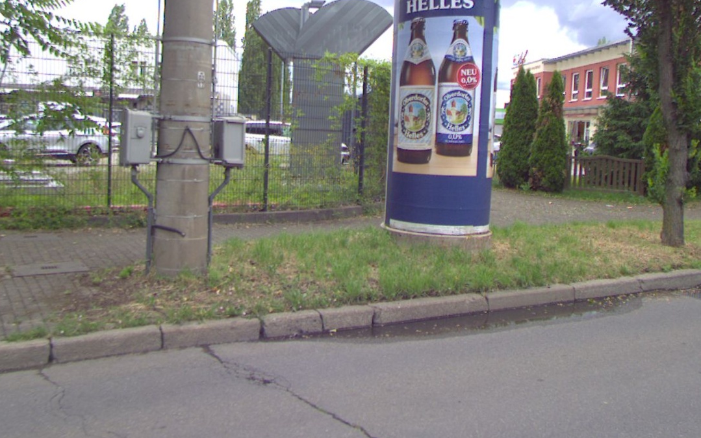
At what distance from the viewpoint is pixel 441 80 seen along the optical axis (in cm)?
786

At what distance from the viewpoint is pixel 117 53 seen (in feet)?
28.7

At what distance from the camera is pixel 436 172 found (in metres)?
7.99

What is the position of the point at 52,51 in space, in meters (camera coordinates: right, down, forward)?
(-4.23, -2.27, 8.66)

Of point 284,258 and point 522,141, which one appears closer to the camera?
point 284,258

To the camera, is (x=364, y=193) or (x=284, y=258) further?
(x=364, y=193)

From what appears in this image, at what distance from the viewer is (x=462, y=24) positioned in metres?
7.76

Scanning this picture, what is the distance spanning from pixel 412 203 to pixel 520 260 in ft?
4.65

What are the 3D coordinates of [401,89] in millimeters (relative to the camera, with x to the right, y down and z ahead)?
(641, -1581, 8148)

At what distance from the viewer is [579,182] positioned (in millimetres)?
18549

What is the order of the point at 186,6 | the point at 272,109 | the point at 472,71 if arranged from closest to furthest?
the point at 186,6 → the point at 472,71 → the point at 272,109

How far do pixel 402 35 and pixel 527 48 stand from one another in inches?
1776

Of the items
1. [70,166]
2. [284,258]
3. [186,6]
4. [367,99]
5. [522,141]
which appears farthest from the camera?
[522,141]

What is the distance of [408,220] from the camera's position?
8247mm

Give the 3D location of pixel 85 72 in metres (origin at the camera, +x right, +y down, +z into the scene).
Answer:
(-3.71, -1.96, 8.60)

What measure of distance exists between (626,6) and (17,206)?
9.15 m

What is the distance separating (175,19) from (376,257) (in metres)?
3.24

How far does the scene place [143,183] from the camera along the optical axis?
6.03 metres

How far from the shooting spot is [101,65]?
8.68m

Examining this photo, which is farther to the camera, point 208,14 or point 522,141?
point 522,141

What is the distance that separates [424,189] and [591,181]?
1339cm

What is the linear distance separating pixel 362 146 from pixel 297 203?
1796mm

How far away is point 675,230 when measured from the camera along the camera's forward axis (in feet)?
36.3
